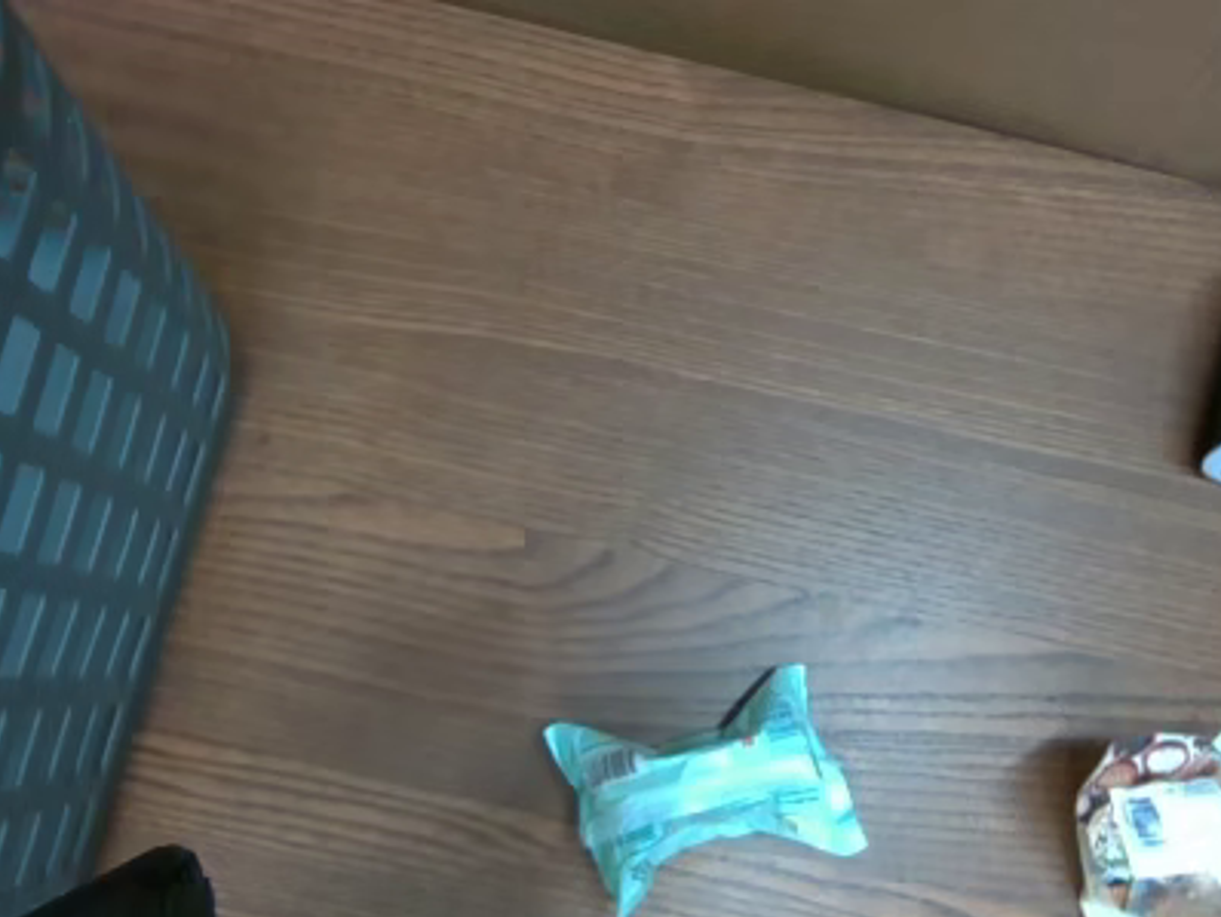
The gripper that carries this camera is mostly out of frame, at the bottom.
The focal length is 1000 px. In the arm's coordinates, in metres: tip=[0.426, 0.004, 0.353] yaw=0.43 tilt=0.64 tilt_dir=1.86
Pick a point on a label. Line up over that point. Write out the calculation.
Label: pixel (1182, 826)
Spot straight below the gripper: (642, 773)
Error right in the image ≈ 0.229 m
Error up in the image ≈ -0.023 m
Image right, in the arm's axes = (cos(yaw), sin(yaw)) = (cos(0.43), sin(0.43)) = (0.909, 0.417)
Image up, in the arm's axes = (-sin(yaw), cos(yaw)) = (-0.417, 0.909)
Move = error right · image right + error up · image up = 0.229 · (0.909, 0.417) + (-0.023) · (-0.417, 0.909) = (0.218, 0.075) m
Goal = tip + move = (0.426, 0.004) + (0.218, 0.075) = (0.644, 0.079) m
Distance to move = √(0.218² + 0.075²) = 0.231 m
Already lined up (within 0.02 m)? 0.231 ≥ 0.02, so no
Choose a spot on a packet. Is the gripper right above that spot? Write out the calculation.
Packet: pixel (737, 780)
Spot straight below the gripper: (642, 773)
Error right in the image ≈ 0.039 m
Error up in the image ≈ -0.004 m
Image right, in the arm's axes = (cos(yaw), sin(yaw)) = (cos(0.43), sin(0.43)) = (0.909, 0.417)
Image up, in the arm's axes = (-sin(yaw), cos(yaw)) = (-0.417, 0.909)
Move = error right · image right + error up · image up = 0.039 · (0.909, 0.417) + (-0.004) · (-0.417, 0.909) = (0.037, 0.013) m
Goal = tip + move = (0.426, 0.004) + (0.037, 0.013) = (0.463, 0.017) m
Distance to move = √(0.037² + 0.013²) = 0.039 m
Lined up (within 0.02 m)? 0.039 ≥ 0.02, so no
